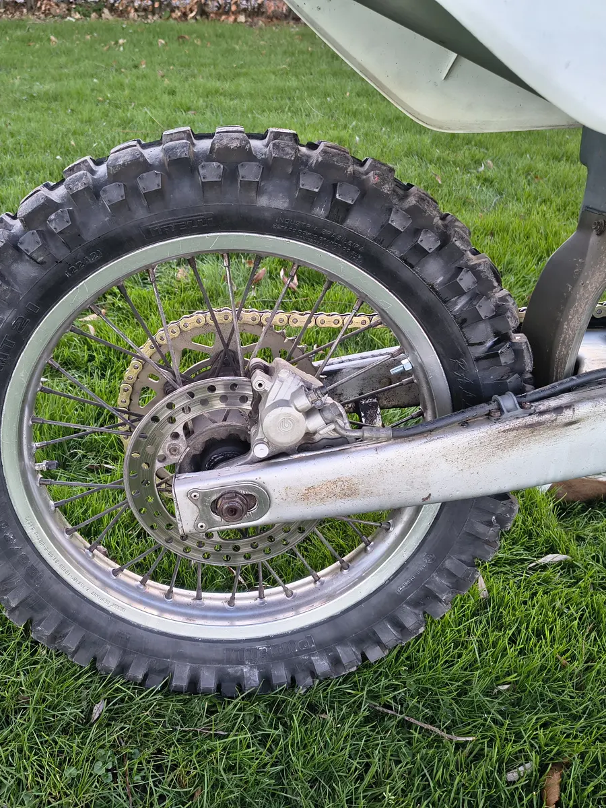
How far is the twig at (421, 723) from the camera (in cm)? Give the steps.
Opposite edges: (367, 705), (474, 740)
Real size ≈ 13.6 cm
Apparent size = √((474 − 367)² + (740 − 705)²) = 113 px
Focal length ≈ 750 px
Depth = focal length × real size ÷ apparent size = 750 × 13.6 ÷ 113 = 90.3 cm
